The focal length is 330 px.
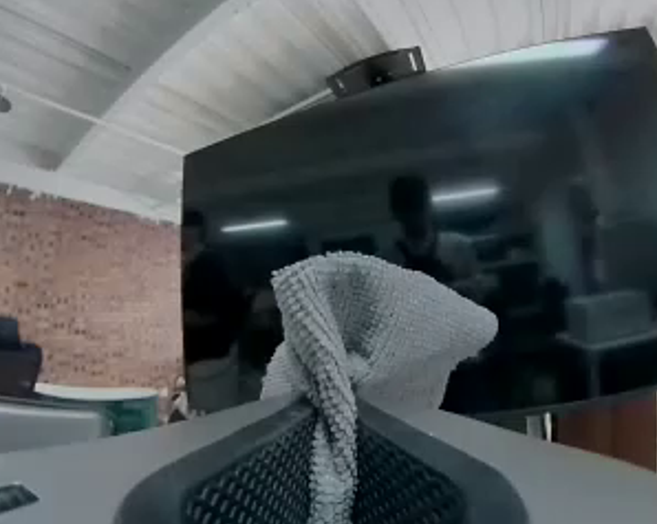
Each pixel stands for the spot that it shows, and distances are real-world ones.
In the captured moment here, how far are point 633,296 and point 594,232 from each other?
5.72 inches

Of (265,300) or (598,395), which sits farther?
(265,300)

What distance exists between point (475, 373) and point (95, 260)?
4.791 metres

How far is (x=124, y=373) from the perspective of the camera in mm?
3988

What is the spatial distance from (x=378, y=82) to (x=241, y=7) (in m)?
1.613

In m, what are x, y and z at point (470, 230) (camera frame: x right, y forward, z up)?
(0.294, 0.652, 0.062)

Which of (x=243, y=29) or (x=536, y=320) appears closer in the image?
(x=536, y=320)

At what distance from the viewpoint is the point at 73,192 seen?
376.8 cm

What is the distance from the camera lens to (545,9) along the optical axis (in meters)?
1.982

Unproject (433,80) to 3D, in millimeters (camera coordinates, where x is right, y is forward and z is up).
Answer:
(260, 723, 445)

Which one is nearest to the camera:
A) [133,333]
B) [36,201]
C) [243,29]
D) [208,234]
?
[208,234]

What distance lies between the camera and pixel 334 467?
100 millimetres

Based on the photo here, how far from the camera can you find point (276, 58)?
8.343ft

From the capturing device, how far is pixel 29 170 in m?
3.277

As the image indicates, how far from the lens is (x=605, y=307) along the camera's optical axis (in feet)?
1.711

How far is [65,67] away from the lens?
2.159 metres

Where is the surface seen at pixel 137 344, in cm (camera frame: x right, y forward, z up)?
(-262.0, 424.1, -118.9)

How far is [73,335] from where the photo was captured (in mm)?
3549

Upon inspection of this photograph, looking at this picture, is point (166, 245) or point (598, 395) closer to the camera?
point (598, 395)

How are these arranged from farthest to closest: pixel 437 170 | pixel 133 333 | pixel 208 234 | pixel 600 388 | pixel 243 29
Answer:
pixel 133 333 > pixel 243 29 > pixel 208 234 > pixel 437 170 > pixel 600 388

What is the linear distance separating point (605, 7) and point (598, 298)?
126.18 inches

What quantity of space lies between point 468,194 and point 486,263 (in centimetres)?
14.9

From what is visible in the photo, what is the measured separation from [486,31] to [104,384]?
5.699m
